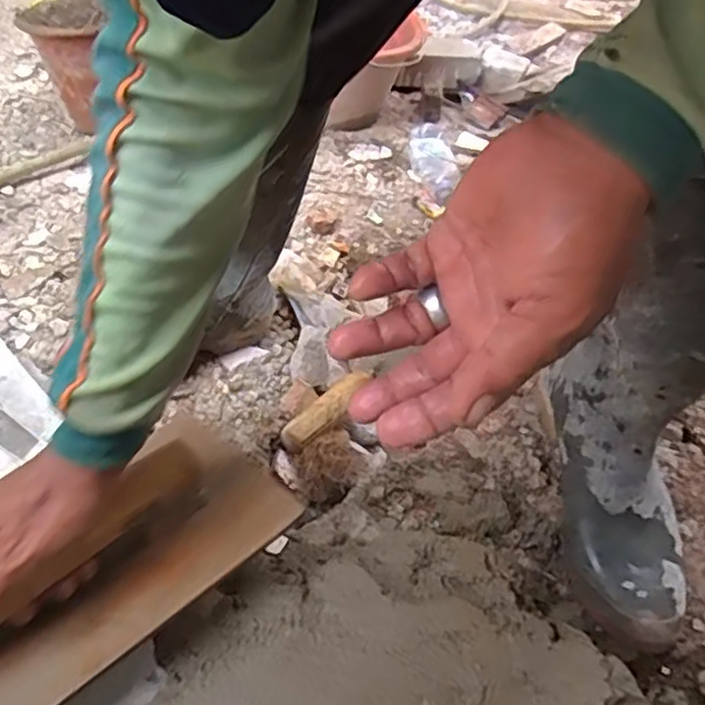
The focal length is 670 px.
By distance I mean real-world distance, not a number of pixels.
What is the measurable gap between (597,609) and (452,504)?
14.2 centimetres

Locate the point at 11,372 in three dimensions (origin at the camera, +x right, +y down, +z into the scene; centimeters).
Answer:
(-37.5, 2.2, 71.6)

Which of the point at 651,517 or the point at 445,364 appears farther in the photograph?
the point at 651,517

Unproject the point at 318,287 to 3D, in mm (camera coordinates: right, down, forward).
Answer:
(-49, -92, 941)

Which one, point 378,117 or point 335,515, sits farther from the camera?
point 378,117

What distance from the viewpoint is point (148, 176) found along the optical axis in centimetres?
36.0

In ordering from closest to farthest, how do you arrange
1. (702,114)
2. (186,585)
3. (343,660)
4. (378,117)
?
(702,114), (186,585), (343,660), (378,117)

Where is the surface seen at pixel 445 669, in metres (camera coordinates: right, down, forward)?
(0.065, 0.228, 0.534)

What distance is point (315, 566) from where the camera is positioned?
0.58 m

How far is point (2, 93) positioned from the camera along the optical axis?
127.1cm

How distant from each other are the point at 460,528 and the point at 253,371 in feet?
1.07

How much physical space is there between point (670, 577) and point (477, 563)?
7.18 inches

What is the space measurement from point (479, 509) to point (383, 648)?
0.578 feet

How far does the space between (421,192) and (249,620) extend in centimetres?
83.5

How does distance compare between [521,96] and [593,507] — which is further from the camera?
[521,96]

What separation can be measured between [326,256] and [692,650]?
646 millimetres

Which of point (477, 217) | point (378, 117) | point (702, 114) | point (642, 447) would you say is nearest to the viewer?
point (702, 114)

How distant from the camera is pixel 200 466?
0.53 metres

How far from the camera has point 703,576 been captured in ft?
2.25

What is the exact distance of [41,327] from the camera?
2.756ft

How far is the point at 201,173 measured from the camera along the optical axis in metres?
0.37

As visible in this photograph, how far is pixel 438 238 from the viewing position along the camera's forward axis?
0.34 meters

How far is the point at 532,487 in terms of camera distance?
0.71 metres
